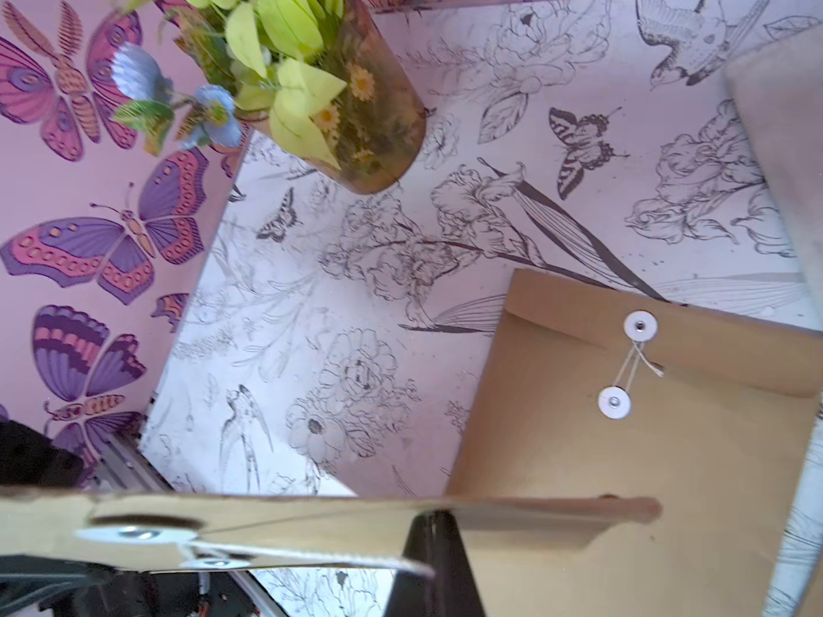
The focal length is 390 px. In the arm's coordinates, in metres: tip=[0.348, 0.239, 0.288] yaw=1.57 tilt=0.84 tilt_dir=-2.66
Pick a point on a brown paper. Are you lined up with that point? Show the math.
Brown paper: at (656, 599)
Where the gripper would land if lowered vertically: (584, 458)
Error right in the image: about 0.043 m
Error up in the image: about -0.092 m
Image right, in the arm's axes = (cos(yaw), sin(yaw)) = (cos(1.57), sin(1.57)) = (0.001, 1.000)
Image up, in the arm's axes = (-sin(yaw), cos(yaw)) = (-1.000, 0.001)
Move = error right * image right + error up * image up = 0.043 * (0.001, 1.000) + (-0.092) * (-1.000, 0.001) = (0.092, 0.043) m
Target = tip + move = (0.348, 0.239) + (0.092, 0.043) = (0.440, 0.282) m
Length of the move = sqrt(0.092^2 + 0.043^2) = 0.102 m
Lined up (within 0.02 m)? 0.102 >= 0.02, so no
